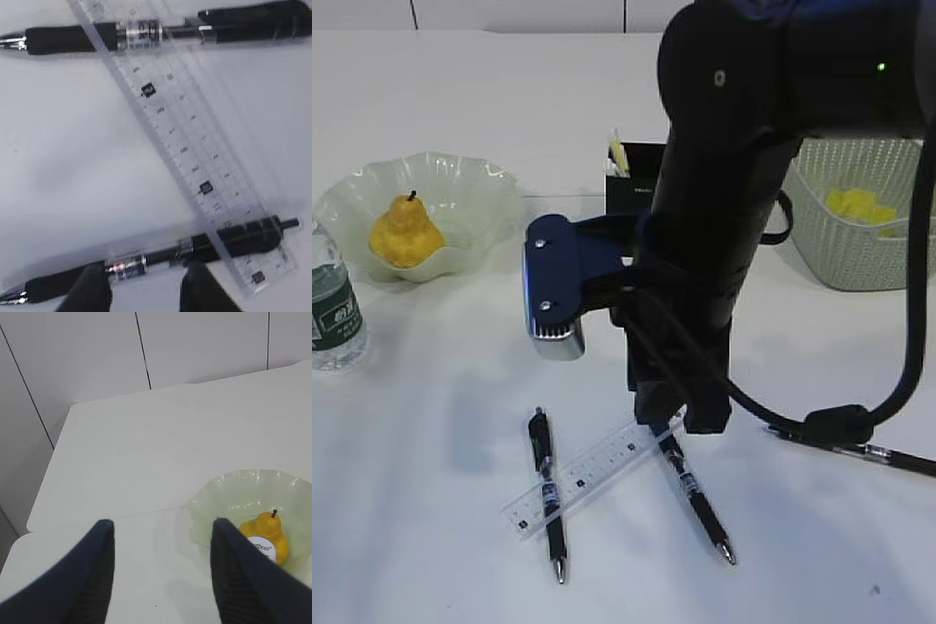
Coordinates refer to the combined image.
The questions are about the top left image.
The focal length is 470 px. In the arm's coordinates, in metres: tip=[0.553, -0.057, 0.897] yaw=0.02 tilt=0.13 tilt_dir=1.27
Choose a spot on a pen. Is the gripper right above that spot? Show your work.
Pen: at (149, 257)
Going straight down, the gripper lands at: (128, 167)
Error right in the picture ≈ 0.009 m
Error up in the picture ≈ -0.042 m
Picture right, in the arm's axes = (cos(yaw), sin(yaw)) = (cos(0.02), sin(0.02)) = (1.000, 0.020)
Picture up, in the arm's axes = (-sin(yaw), cos(yaw)) = (-0.020, 1.000)
Move = error right · picture right + error up · picture up = 0.009 · (1.000, 0.020) + (-0.042) · (-0.020, 1.000) = (0.010, -0.042) m
New position = tip + move = (0.553, -0.057) + (0.010, -0.042) = (0.563, -0.099) m
Length of the move = √(0.010² + (-0.042)²) = 0.043 m
Lined up (within 0.02 m)? 0.043 ≥ 0.02, so no
